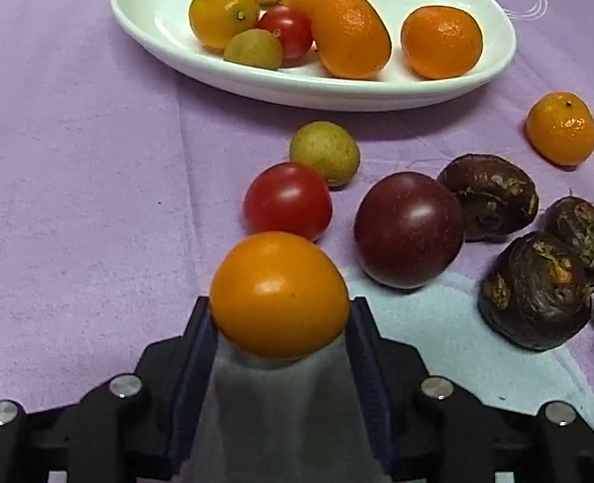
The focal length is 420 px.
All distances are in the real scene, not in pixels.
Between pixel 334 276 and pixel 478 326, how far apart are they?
0.228 feet

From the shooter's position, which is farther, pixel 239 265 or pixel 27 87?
pixel 27 87

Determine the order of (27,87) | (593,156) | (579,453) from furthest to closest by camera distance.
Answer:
(593,156) > (27,87) > (579,453)

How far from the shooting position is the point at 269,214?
0.452 ft

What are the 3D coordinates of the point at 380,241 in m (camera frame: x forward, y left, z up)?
(0.130, -0.026, 0.000)

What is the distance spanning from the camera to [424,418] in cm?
7.6

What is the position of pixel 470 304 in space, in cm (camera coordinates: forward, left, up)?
(14.9, -6.5, -2.5)

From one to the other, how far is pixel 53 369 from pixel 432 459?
0.115 m

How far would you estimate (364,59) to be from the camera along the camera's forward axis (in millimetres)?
181

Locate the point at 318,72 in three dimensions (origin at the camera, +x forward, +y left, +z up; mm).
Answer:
(205, -12, 86)

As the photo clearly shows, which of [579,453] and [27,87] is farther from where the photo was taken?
[27,87]

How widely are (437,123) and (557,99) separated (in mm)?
73

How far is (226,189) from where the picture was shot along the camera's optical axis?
16.3 cm

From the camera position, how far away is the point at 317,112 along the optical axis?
7.56 inches

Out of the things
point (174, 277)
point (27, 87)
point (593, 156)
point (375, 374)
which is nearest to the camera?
point (375, 374)

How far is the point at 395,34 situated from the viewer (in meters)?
0.240

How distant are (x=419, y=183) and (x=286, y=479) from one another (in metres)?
0.101

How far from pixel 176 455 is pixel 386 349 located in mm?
52

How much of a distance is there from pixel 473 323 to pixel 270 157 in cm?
10.5

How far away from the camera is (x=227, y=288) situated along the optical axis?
0.342 ft

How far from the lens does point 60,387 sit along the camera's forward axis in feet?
0.377

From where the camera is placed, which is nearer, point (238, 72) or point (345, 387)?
point (345, 387)

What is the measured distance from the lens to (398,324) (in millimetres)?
142
